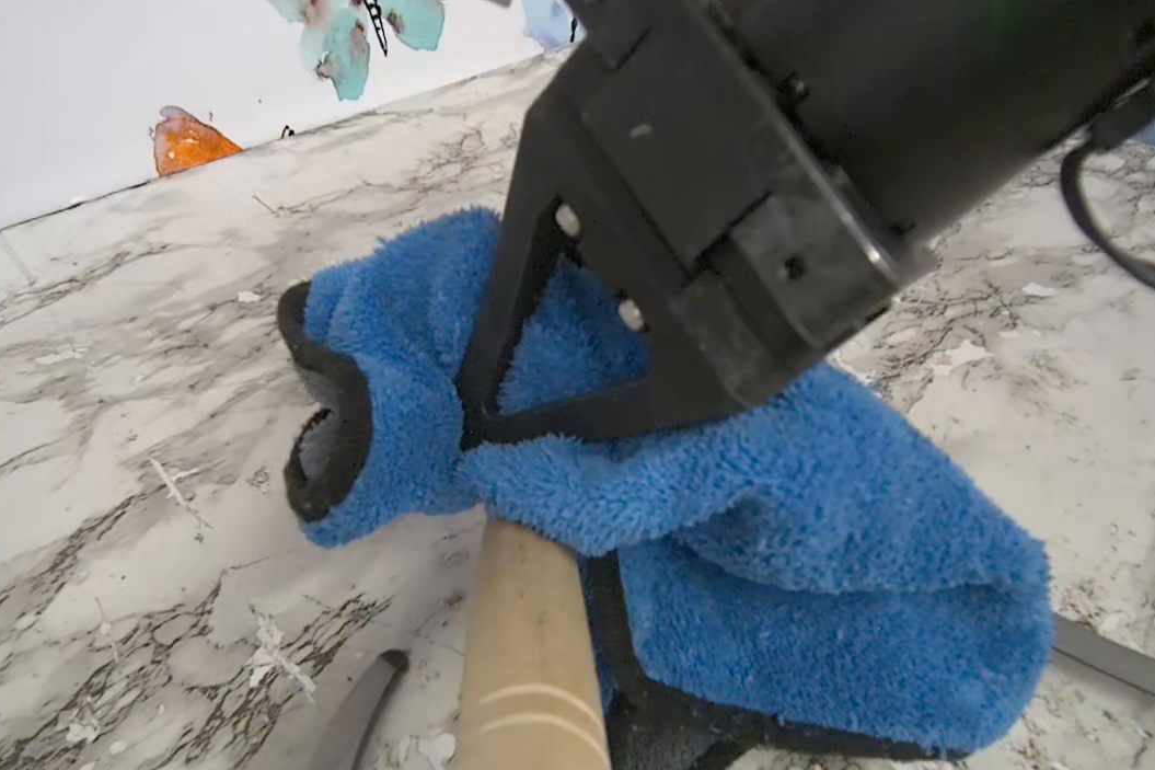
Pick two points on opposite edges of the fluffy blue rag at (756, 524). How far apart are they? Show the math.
Physical span ≈ 17.5 cm
Opposite edges: (283, 328), (1049, 645)
Span in pixels = √((1049 − 283)² + (645 − 328)²) = 829 px
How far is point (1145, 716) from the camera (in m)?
0.21
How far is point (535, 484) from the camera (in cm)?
14.2
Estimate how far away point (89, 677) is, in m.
0.22
